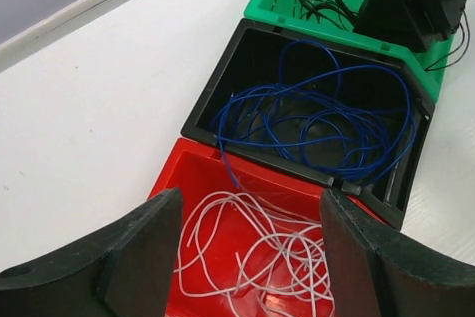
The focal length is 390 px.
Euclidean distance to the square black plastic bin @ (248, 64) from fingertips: 22 centimeters
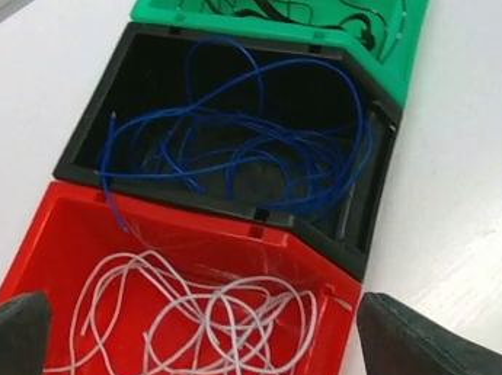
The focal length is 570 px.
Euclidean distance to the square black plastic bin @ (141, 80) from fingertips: 26 centimeters
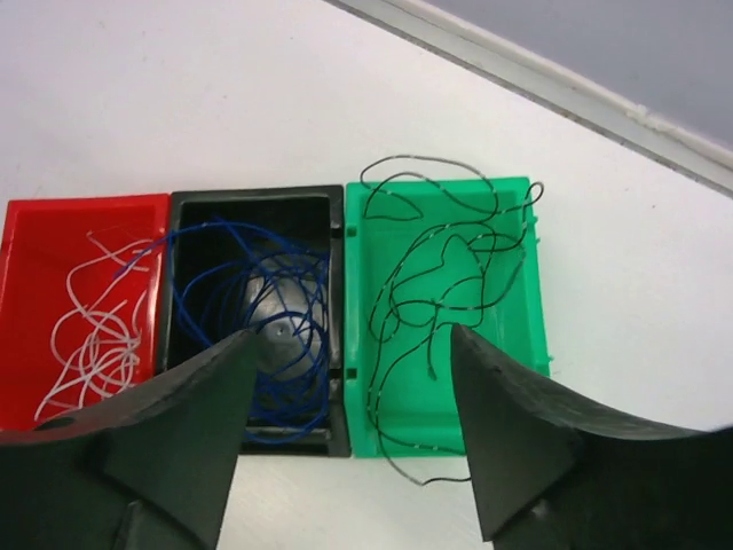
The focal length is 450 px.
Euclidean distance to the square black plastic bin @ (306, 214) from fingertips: 18 centimeters
